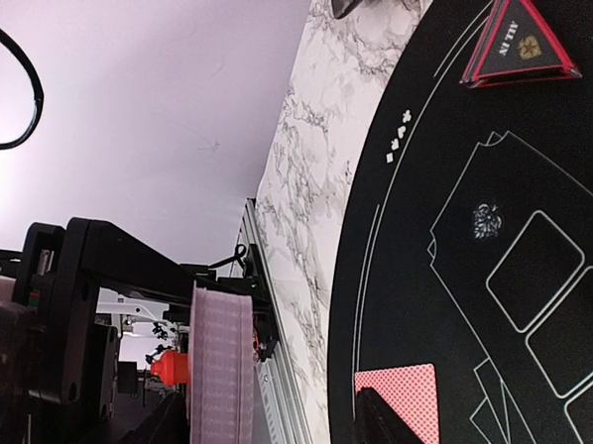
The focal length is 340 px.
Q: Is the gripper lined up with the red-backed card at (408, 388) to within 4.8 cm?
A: No
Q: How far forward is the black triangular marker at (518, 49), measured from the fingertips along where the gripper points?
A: 7.9 cm.
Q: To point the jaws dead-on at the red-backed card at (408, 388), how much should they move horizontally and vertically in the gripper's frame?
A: Move 8.5 cm right and 7.8 cm down.
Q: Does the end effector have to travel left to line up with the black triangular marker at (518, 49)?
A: No
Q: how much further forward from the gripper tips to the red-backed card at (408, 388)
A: Around 6.3 cm to go.
